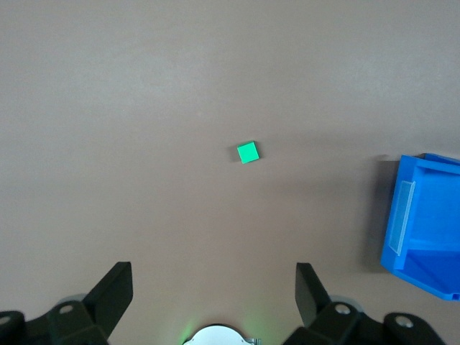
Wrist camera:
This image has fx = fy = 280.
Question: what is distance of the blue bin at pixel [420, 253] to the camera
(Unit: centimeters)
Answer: 61.7 cm

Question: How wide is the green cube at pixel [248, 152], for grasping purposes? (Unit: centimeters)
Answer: 3.7 cm

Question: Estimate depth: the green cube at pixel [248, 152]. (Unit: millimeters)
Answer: 575 mm

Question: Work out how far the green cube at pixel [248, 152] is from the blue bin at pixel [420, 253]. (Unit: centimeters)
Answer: 44.9 cm

